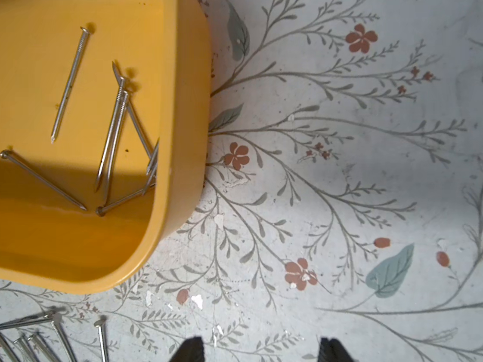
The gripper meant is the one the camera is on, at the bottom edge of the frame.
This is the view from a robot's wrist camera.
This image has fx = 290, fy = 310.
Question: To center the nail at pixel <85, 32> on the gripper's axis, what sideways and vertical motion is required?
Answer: 0.117 meters left; 0.089 meters up

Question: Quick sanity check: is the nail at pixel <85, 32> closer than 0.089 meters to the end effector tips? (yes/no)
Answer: no

